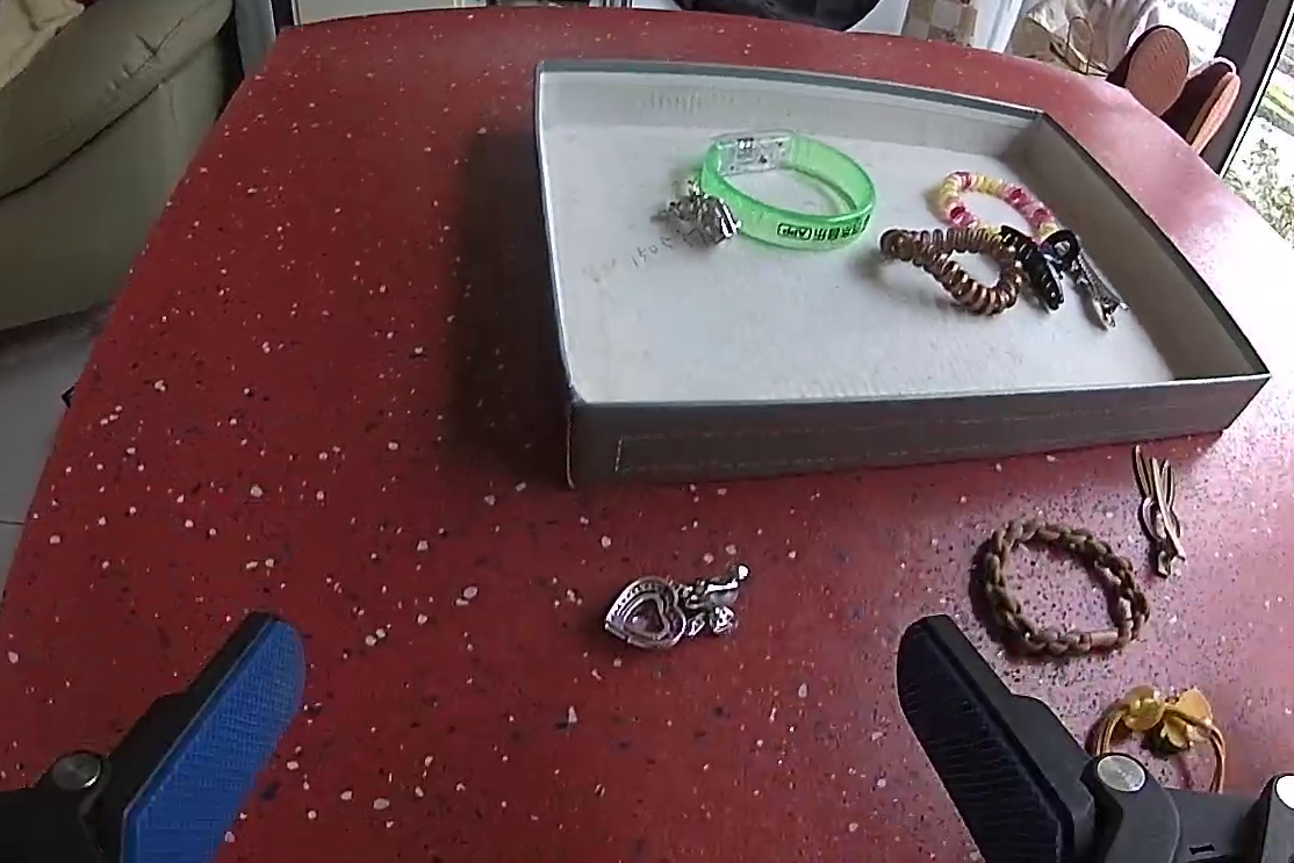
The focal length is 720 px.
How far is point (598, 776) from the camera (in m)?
0.15
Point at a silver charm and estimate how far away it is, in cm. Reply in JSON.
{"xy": [691, 221], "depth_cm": 26.9}
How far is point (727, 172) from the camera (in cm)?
29.9
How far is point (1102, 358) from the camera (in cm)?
24.5
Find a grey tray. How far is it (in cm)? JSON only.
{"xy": [918, 422], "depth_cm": 18.6}
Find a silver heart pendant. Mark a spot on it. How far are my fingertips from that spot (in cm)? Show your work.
Where the fingertips would meet: pixel (598, 600), depth ≈ 13.1 cm
Silver heart pendant: pixel (668, 612), depth ≈ 17.0 cm
Forward = object depth − fingertip depth = 17.0 − 13.1 = 3.9 cm
Right of the fingertips ≈ 1.7 cm
Down from the fingertips ≈ 1.4 cm
Straight-line distance = √(forward² + right² + down²) = √(3.9² + 1.7² + 1.4²) = 4.5 cm
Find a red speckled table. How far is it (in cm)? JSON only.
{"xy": [476, 840], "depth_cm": 13.6}
